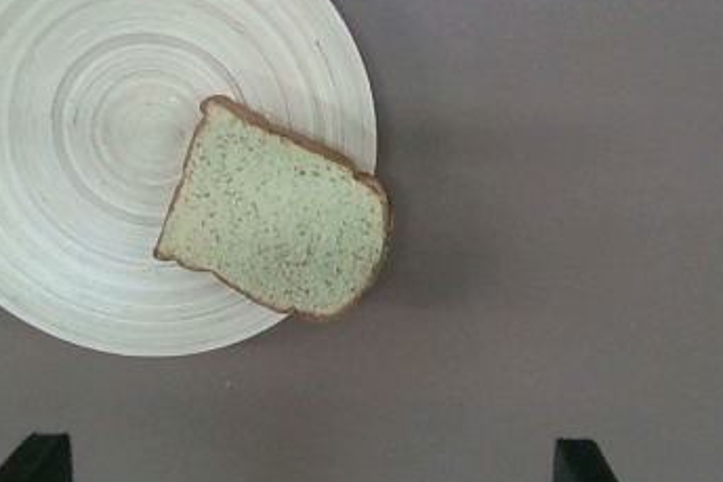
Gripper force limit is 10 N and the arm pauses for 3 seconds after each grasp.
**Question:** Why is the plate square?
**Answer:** It isn't square; the plate has a round, curved edge.

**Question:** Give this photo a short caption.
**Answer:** Bread slice on a round plate

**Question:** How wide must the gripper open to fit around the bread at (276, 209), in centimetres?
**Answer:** 14.0

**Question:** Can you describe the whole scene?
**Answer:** A slice of speckled bread with a brown crust lies on a pale round plate with circular streaks, hanging slightly over its edge. The plate sits on a plain grey-brown surface and is cut off by the top left of the photo. Two dark gripper tips show at the bottom.

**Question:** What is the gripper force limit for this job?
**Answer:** The gripper force limit is 10 N.

